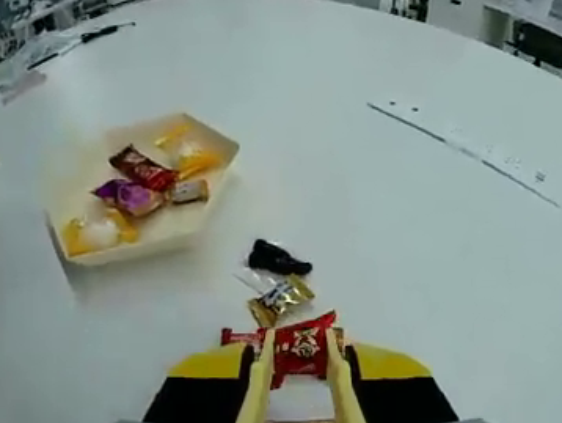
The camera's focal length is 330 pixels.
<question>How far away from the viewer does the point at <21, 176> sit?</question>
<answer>37.5 cm.</answer>
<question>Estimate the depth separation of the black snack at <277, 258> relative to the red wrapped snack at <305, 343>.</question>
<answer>13.1 cm.</answer>
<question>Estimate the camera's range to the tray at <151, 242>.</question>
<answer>24.9 cm.</answer>
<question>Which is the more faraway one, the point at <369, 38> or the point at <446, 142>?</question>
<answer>The point at <369, 38>.</answer>
